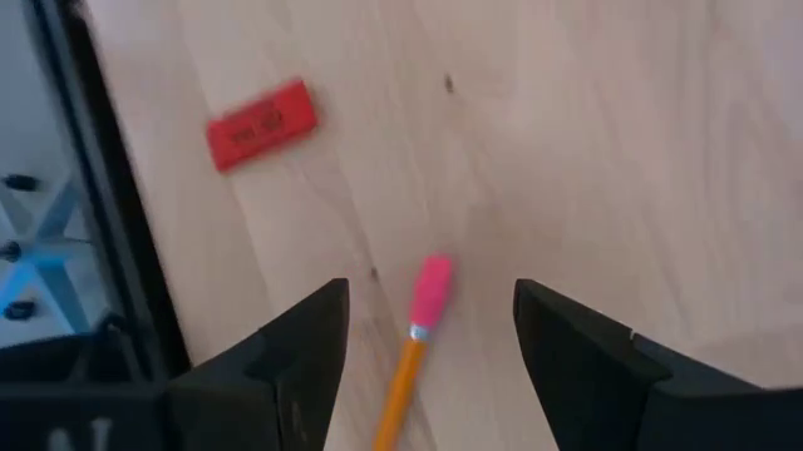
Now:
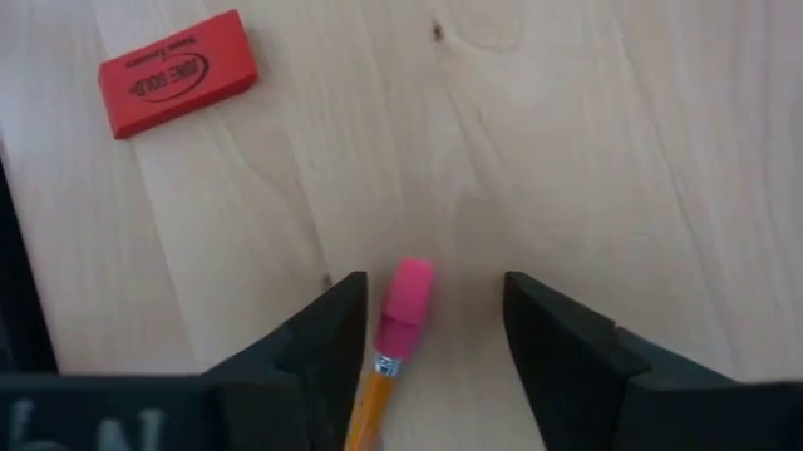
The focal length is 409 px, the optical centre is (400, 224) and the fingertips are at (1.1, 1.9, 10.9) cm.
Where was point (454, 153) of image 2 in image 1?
[464, 175]
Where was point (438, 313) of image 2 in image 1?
[458, 295]
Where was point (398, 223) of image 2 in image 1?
[425, 228]
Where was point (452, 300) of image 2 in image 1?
[467, 284]
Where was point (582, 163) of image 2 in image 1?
[559, 182]
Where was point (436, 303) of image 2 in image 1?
[456, 287]
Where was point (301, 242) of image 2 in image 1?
[354, 244]
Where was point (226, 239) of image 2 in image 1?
[300, 243]
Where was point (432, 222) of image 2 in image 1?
[450, 226]
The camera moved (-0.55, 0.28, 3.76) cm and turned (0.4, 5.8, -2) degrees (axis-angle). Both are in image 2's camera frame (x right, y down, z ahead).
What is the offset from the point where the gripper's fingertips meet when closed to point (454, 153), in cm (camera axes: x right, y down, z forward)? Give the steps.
In image 1: (464, 175)
Lens distortion: small
Without the rotation = (464, 175) rotated by (-0.4, -5.8, 2) degrees = (424, 180)
Parallax in x = 424 - 454 = -30 px
Pixels from centre = 424 - 400 = 24 px
Depth = (focal length * move right - pixels from centre * move ahead) / parallax = (409 * (-0.55) - 24 * 3.76) / (-30) = (-224.95 - 90.24) / (-30) = -315.19 / (-30) = 10.5 cm
Right of the camera = (x - centre x) * depth / focal length = (454 - 400) * 10.5 / 409 = 1.4 cm
Down from the camera = (y - centre y) * depth / focal length = (153 - 224) * 10.5 / 409 = -1.8 cm
From the fingertips = (right, down, depth) - fingertips = (1.4, -1.8, 10.5) - (1.1, 1.9, 10.9) = (0.3, -3.7, -0.4) cm
Is that point where the fingertips would close? no
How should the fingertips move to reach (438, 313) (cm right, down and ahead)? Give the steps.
In image 1: (458, 295)
Lens distortion: small
Without the rotation = (458, 295) rotated by (-0.4, -5.8, 2) degrees = (414, 299)
Parallax in x = 414 - 438 = -24 px
Pixels from centre = 414 - 400 = 14 px
Depth = (focal length * move right - pixels from centre * move ahead) / parallax = (409 * (-0.55) - 14 * 3.76) / (-24) = (-224.95 - 52.64) / (-24) = -277.59 / (-24) = 11.6 cm
Right of the camera = (x - centre x) * depth / focal length = (438 - 400) * 11.6 / 409 = 1.1 cm
Down from the camera = (y - centre y) * depth / focal length = (313 - 224) * 11.6 / 409 = 2.5 cm
From the fingertips = (right, down, depth) - fingertips = (1.1, 2.5, 11.6) - (1.1, 1.9, 10.9) = (0.0, 0.6, 0.7) cm
Is that point where the fingertips would close? yes
